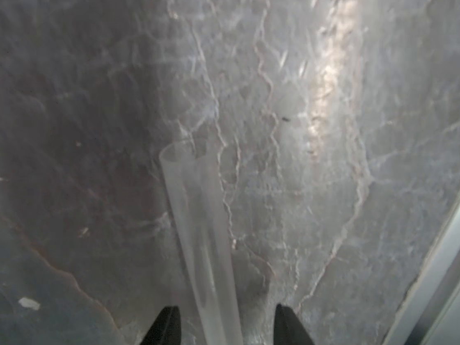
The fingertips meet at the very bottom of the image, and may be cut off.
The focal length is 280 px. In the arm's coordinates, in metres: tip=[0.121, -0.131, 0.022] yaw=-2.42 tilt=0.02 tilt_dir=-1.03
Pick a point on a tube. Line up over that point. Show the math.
Tube: pixel (188, 159)
Where the gripper would land: (225, 291)
Gap right in the picture ≈ -0.010 m
Gap up in the picture ≈ 0.053 m
Picture right, in the arm's axes = (cos(yaw), sin(yaw)) = (cos(-2.42), sin(-2.42)) = (-0.751, -0.661)
Picture up, in the arm's axes = (-sin(yaw), cos(yaw)) = (0.661, -0.751)
Move = gap right · picture right + gap up · picture up = -0.010 · (-0.751, -0.661) + 0.053 · (0.661, -0.751) = (0.043, -0.033) m
New position = tip + move = (0.121, -0.131) + (0.043, -0.033) = (0.164, -0.164) m
Distance to move = √(0.043² + (-0.033)²) = 0.054 m
Already lined up (within 0.02 m)? 0.054 ≥ 0.02, so no
